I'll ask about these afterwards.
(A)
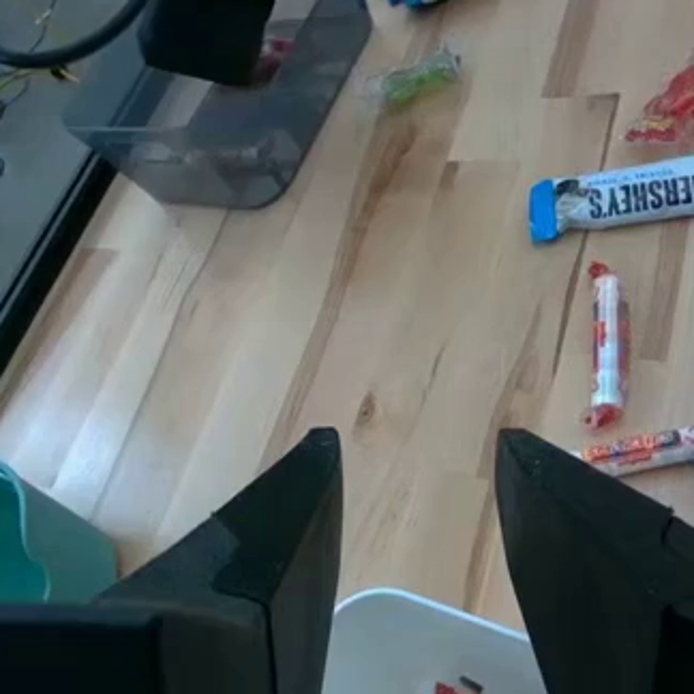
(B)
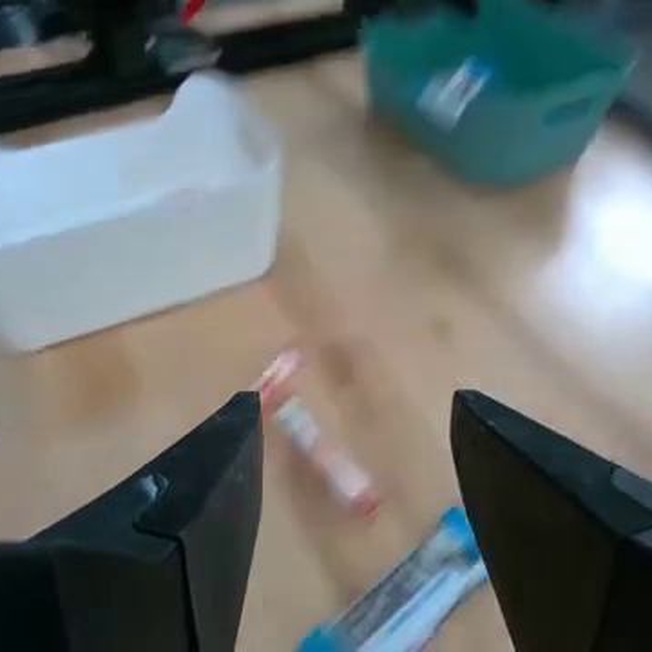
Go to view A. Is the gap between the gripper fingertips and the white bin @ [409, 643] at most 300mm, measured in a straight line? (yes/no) Yes.
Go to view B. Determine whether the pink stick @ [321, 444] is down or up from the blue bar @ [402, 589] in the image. Up.
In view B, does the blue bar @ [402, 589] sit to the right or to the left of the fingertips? Right.
